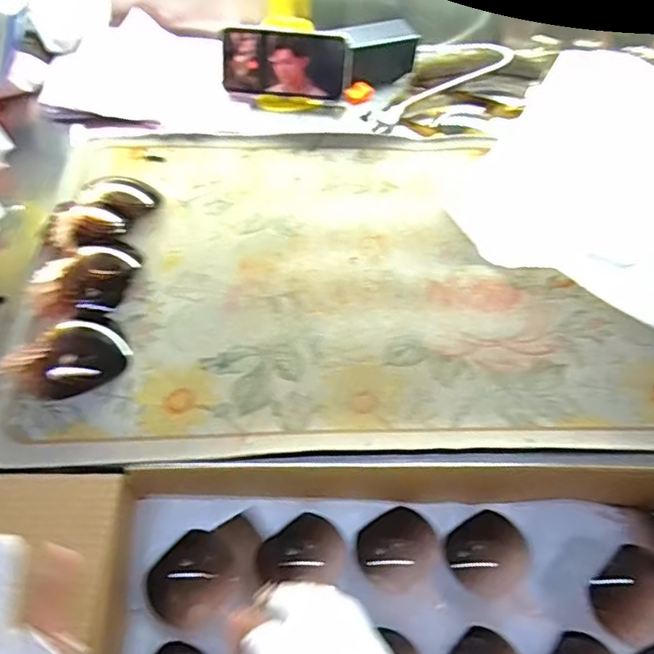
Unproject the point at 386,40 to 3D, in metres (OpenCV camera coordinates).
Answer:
(0.073, -0.352, 0.719)

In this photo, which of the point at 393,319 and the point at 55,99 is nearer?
the point at 393,319

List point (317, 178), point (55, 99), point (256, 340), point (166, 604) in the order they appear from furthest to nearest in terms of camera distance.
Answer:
point (55, 99)
point (317, 178)
point (256, 340)
point (166, 604)

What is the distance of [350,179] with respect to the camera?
24.88 inches

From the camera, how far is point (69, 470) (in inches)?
16.48

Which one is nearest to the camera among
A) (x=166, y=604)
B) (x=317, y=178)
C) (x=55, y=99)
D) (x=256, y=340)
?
(x=166, y=604)

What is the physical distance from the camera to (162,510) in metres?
0.455

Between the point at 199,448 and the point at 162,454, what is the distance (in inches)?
1.07

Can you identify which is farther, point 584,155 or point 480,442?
point 584,155

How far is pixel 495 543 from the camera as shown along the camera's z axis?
1.557 feet

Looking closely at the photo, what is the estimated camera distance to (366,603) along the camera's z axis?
439mm

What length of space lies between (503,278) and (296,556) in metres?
0.309

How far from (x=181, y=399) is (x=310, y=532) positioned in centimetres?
15.4

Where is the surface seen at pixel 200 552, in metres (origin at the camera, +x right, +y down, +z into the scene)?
(-0.102, 0.182, 0.471)

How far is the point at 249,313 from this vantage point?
0.515 m

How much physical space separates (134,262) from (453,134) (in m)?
0.396

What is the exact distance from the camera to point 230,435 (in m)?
0.448

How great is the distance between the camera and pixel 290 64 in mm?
701

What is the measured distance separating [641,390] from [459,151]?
32.8 cm

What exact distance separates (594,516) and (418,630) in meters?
0.168

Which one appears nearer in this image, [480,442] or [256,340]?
[480,442]

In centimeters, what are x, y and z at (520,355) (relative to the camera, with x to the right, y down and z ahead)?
(16.4, 2.4, 49.6)

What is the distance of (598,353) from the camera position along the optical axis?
0.497m
